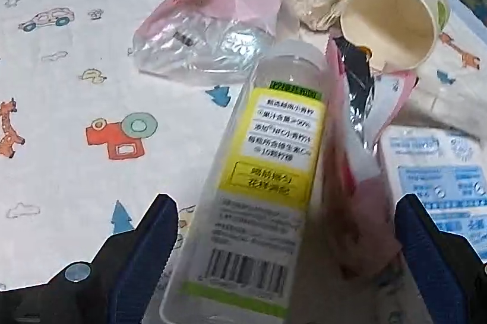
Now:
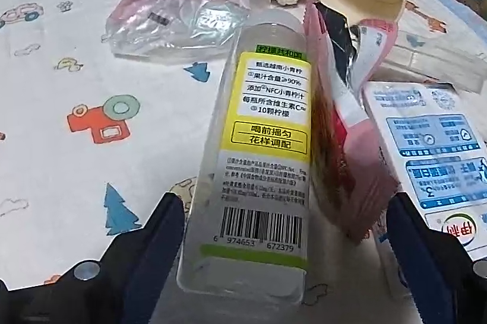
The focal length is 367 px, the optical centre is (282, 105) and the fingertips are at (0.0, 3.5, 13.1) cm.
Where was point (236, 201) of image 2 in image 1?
[225, 244]
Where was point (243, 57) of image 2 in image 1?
[255, 94]
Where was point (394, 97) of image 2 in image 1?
[410, 143]
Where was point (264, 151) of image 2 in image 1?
[260, 195]
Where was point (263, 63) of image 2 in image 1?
[274, 101]
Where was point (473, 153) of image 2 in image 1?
[484, 209]
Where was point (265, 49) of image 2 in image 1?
[279, 86]
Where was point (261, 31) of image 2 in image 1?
[279, 64]
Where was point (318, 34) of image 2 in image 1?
[335, 74]
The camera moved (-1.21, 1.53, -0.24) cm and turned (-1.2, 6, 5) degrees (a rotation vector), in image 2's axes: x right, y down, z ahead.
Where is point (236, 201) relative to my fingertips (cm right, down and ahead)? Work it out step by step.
In image 1: (225, 244)
Lens distortion: too large to triangulate
Depth by eye ≈ 12.1 cm
Right of the camera ≈ -1.6 cm
Down from the camera ≈ 3.3 cm
Offset = (right, down, depth) − fingertips = (-1.6, 3.3, 12.1) − (0.0, 3.5, 13.1) = (-1.6, -0.2, -1.0) cm
Would the fingertips close on that exact spot? yes
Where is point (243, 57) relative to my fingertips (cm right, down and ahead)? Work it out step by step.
In image 1: (255, 94)
Lens distortion: small
Corrected for the turn = (255, 94) rotated by (1.2, -6, -5) degrees = (215, 90)
Shift in y = 90 − 57 = 33 px
Pixels from centre = 90 − 105 = -15 px
Depth = (focal length × move down − pixels from centre × move ahead) / shift = (367 × 1.53 − (-15) × (-0.24)) / 33 = (561.51 − 3.6) / 33 = 557.91 / 33 = 16.9 cm
Right of the camera = (x − centre x) × depth / focal length = (243 − 282) × 16.9 / 367 = -1.8 cm
Down from the camera = (y − centre y) × depth / focal length = (57 − 105) × 16.9 / 367 = -2.2 cm
Offset = (right, down, depth) − fingertips = (-1.8, -2.2, 16.9) − (0.0, 3.5, 13.1) = (-1.8, -5.7, 3.8) cm
Would the fingertips close on that exact spot? no
